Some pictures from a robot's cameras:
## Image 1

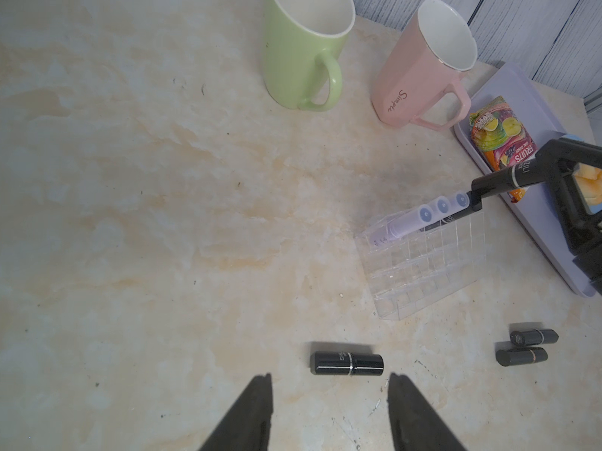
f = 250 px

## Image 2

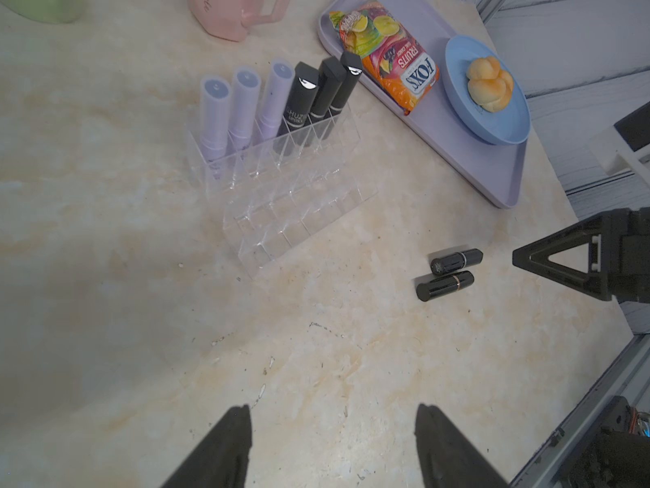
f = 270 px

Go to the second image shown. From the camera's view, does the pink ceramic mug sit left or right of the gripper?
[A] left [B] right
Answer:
[A]
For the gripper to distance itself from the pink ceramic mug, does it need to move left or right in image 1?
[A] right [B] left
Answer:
[B]
